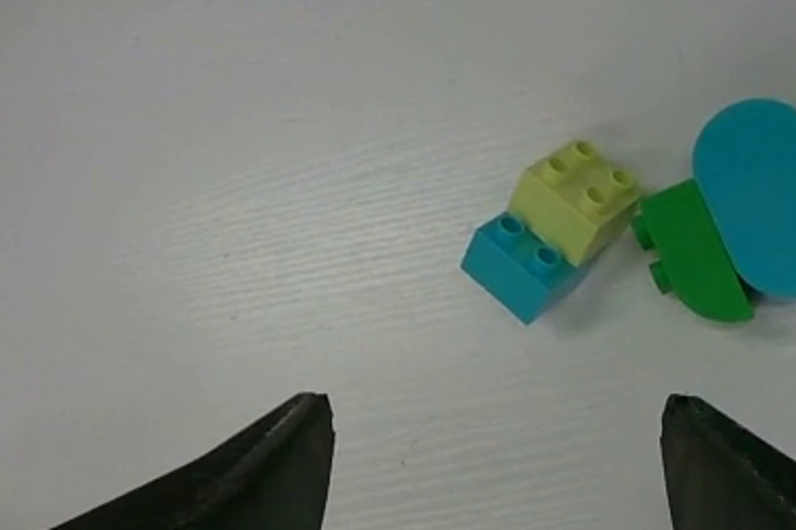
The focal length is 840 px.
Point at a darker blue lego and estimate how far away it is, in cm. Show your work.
Position in the image: (507, 258)
Opposite edges: (480, 231), (556, 298)
Apparent size = √((556 − 480)² + (298 − 231)²) = 101 px
Actual size ≈ 3.3 cm
Distance = focal length × actual size ÷ apparent size = 840 × 3.3 ÷ 101 = 27.4 cm
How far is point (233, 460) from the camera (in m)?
0.110
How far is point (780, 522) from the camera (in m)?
0.087
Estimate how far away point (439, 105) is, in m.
0.314
